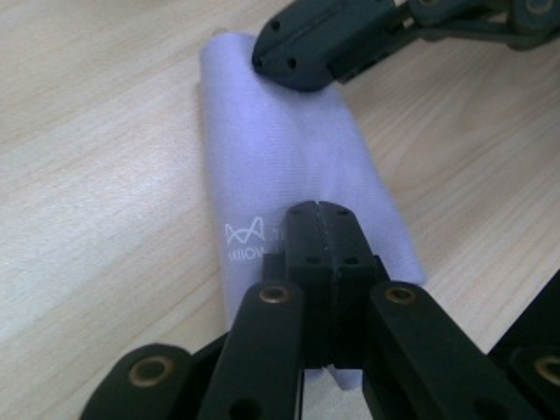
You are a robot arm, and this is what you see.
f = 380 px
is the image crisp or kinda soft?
It's a bit soft and grainy, with fine detail not very sharp.
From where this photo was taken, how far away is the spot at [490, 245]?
154 millimetres
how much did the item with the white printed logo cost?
Can't tell its price from the photo.
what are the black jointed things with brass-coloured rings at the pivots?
They look like robot gripper fingers and their linkages.
